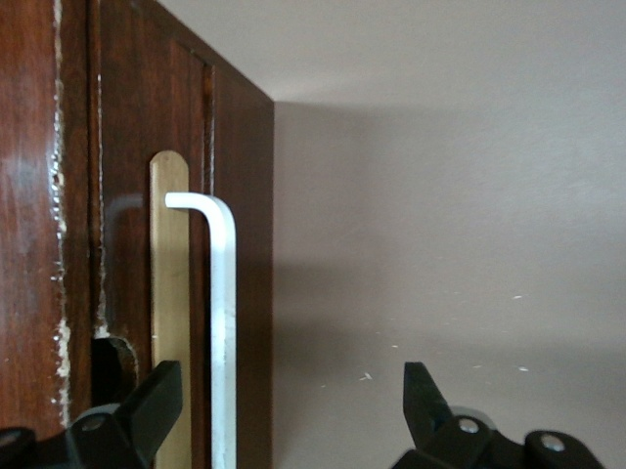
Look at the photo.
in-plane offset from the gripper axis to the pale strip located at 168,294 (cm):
5.9 left, 3.4 up
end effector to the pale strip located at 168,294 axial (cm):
1.8
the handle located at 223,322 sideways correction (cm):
3.3 left
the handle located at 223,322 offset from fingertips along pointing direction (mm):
13
